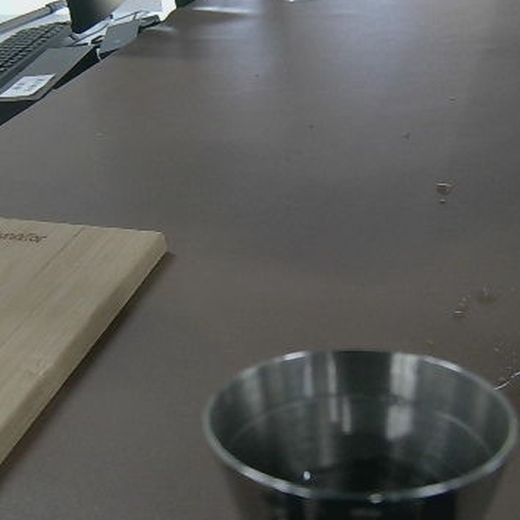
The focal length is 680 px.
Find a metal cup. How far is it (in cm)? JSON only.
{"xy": [363, 457], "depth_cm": 12.6}
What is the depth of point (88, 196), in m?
0.583
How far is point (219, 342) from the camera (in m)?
0.409
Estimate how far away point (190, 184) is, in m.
0.582
